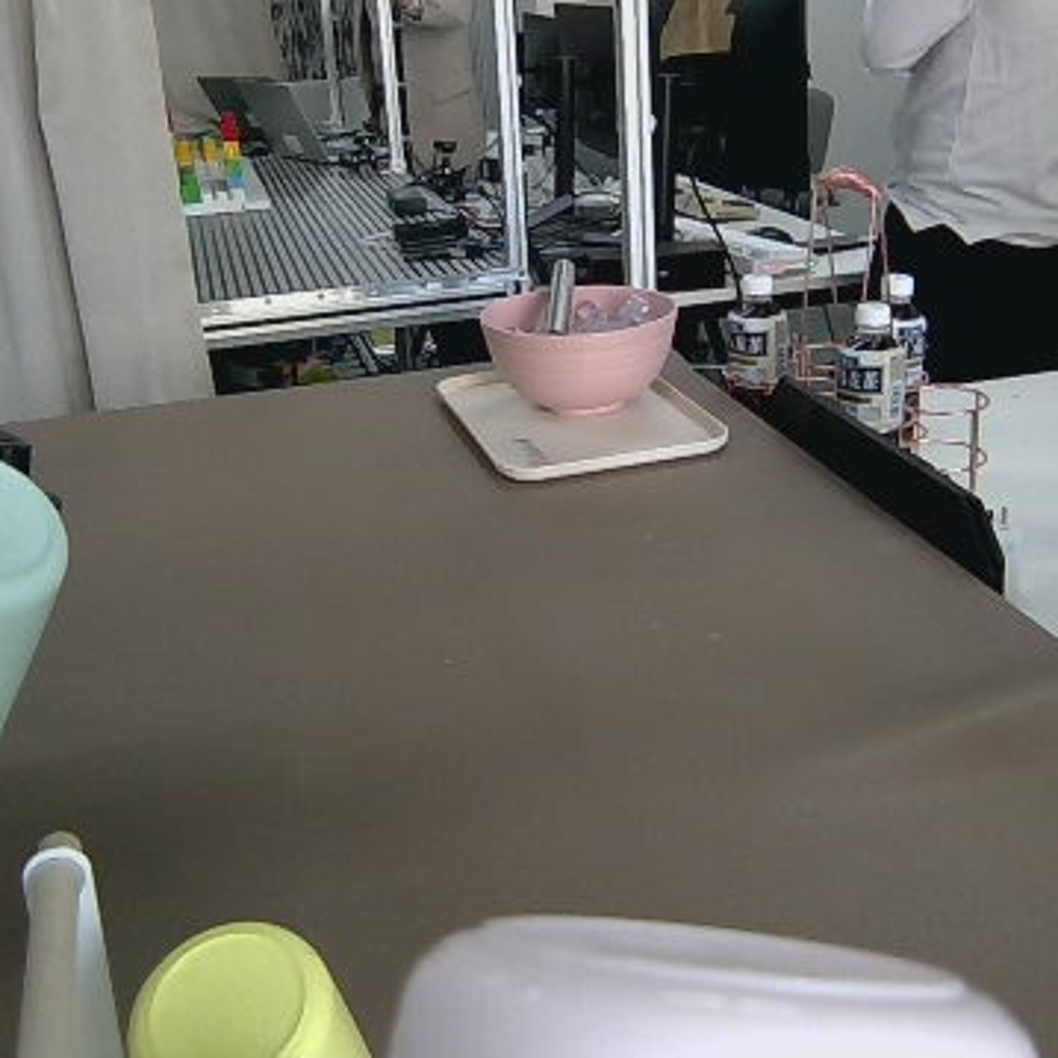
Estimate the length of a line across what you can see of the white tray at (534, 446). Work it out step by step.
True size ≈ 25.8 cm
Edges: (462, 423), (727, 437)
Size in pixels = √((727 - 462)² + (437 - 423)²) = 265 px
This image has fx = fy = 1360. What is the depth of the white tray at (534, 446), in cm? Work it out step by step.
Depth = focal length · true size / size in pixels = 1360 · 25.8 / 265 = 132.4 cm
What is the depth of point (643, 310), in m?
1.426
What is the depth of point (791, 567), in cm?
99.7
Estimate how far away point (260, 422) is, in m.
1.400
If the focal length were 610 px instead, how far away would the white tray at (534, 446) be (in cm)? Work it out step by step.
Depth = focal length · true size / size in pixels = 610 · 25.8 / 265 = 59.4 cm
